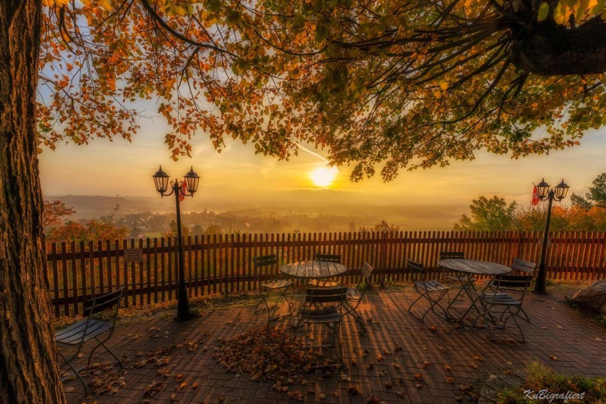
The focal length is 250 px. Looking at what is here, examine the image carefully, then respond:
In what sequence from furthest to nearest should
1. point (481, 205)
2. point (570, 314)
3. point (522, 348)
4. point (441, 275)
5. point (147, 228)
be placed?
point (147, 228) → point (481, 205) → point (441, 275) → point (570, 314) → point (522, 348)

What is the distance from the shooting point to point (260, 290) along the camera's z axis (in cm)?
583

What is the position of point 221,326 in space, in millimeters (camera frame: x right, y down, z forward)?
(-1635, 2473, 4968)

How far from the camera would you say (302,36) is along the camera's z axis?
4.16 meters

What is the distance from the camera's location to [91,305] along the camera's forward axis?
3.31 m

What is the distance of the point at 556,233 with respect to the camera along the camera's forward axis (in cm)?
840

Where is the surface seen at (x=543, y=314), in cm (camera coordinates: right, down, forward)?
(553, 259, 575)

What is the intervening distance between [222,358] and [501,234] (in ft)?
30.4

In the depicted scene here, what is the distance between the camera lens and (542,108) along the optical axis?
4.33 meters

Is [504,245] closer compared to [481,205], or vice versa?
[504,245]

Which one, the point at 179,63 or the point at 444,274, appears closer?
the point at 179,63

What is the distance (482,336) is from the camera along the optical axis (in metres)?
4.71

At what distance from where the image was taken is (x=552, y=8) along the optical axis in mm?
2773

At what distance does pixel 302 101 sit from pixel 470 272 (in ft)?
15.5

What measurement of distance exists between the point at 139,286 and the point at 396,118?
26.7 feet

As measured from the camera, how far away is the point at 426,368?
12.2 ft

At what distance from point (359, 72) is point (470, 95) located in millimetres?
3935

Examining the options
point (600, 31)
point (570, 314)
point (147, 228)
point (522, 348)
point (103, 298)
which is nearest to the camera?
point (600, 31)

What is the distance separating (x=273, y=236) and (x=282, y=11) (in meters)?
5.14

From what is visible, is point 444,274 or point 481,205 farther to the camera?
point 481,205

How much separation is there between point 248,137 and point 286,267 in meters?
2.84

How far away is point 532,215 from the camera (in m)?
15.3

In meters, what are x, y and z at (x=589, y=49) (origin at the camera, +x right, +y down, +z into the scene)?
(2.89, -1.54, 2.53)
